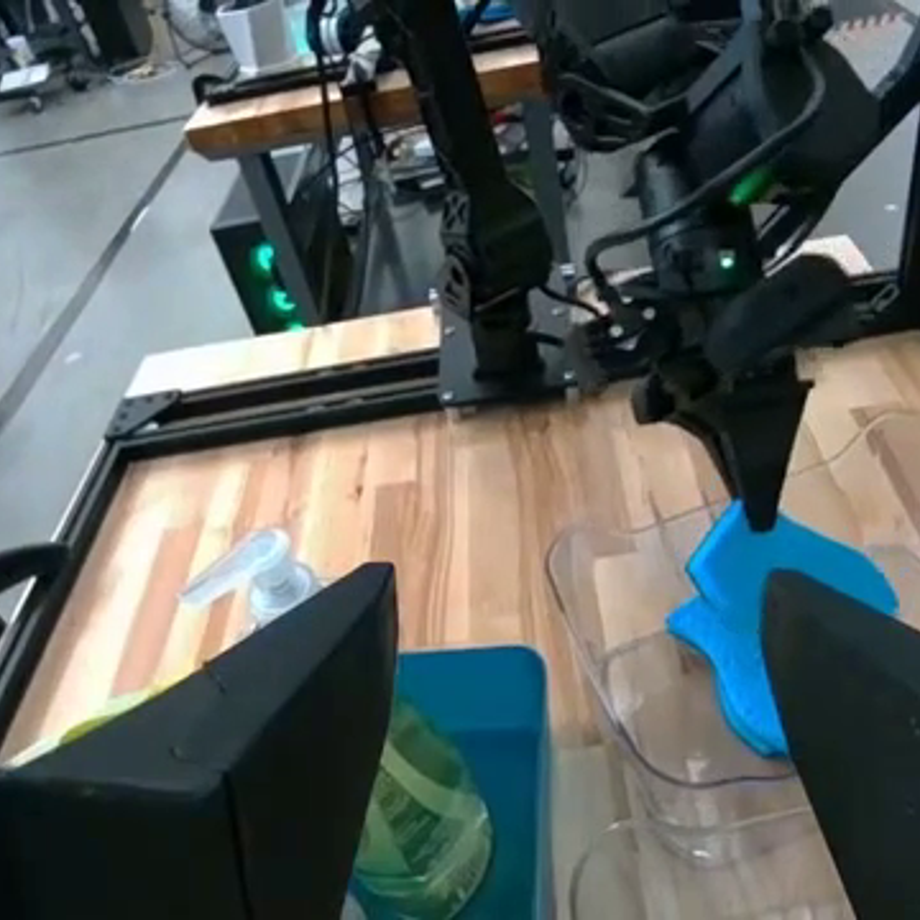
Pointing the fingers straight at the soap bottle at [428, 829] calls for a shift of 5.4 cm to the left and 23.3 cm down.
To be in line with the blue sponge, the fingertips should slide 10.9 cm to the right.
